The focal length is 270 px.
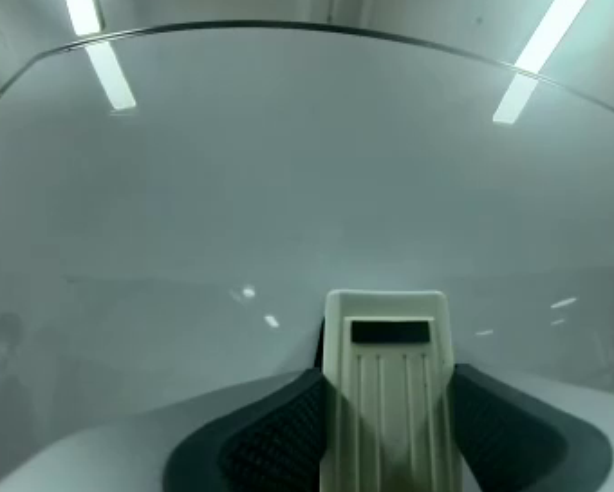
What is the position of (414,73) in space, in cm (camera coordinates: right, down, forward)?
(11.7, -20.7, 27.1)

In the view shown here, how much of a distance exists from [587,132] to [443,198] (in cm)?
33.4

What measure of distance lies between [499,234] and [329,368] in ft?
0.512

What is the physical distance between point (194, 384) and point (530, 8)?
3070 millimetres

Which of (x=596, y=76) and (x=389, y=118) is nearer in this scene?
(x=389, y=118)

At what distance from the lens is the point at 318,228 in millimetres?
169

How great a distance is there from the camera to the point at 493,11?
1.494m

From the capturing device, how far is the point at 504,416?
5.2 cm

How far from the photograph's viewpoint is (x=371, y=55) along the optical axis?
0.289m

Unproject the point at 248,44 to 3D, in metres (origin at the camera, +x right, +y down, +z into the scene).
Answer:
(-0.083, -0.243, 0.296)

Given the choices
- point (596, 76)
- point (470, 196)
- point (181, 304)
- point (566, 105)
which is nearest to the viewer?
point (181, 304)

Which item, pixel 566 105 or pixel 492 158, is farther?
pixel 566 105

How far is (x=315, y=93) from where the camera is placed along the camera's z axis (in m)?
0.241

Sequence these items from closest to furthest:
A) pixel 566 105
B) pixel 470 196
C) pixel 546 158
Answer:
pixel 470 196 < pixel 546 158 < pixel 566 105

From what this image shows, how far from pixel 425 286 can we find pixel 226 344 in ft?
0.373

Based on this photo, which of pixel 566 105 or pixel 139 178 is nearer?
pixel 139 178

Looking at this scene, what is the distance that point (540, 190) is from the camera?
0.185 meters

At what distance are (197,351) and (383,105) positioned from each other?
0.245 m

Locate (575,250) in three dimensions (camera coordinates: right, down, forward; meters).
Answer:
(0.217, 0.005, 0.155)

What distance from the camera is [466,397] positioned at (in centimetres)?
7.3

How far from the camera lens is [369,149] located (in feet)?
0.668

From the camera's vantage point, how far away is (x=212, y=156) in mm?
200

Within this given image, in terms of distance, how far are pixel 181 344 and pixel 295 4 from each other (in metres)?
2.341
